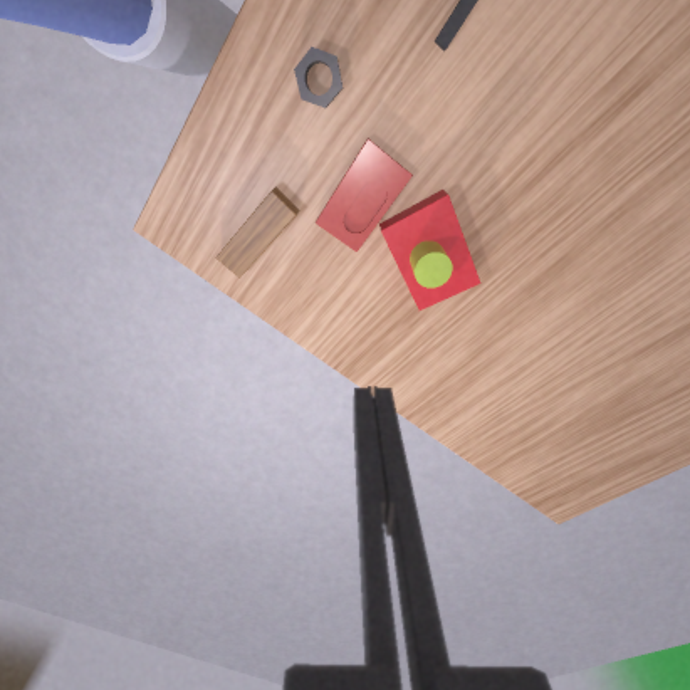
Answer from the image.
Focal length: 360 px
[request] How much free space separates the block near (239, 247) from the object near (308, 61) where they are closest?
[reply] around 8.3 cm
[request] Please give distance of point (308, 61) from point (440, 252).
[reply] around 20.3 cm
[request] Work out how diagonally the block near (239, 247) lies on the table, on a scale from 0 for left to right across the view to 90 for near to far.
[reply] around 44°
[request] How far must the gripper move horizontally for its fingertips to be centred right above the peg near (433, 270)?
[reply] around 9.5 cm
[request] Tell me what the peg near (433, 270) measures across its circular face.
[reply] around 3.7 cm
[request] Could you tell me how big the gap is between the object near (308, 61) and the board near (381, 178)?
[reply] around 4.6 cm
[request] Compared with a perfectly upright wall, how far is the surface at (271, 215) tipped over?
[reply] around 90°
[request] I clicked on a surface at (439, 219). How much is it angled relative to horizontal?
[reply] around 0°
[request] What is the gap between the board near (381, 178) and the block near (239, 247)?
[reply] around 2.1 cm
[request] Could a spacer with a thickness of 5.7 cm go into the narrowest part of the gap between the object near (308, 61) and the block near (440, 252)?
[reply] yep
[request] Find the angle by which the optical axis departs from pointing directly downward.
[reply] around 32°
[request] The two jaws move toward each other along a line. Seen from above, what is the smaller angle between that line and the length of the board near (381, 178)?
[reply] around 56°
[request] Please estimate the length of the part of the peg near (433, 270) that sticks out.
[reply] around 4.0 cm
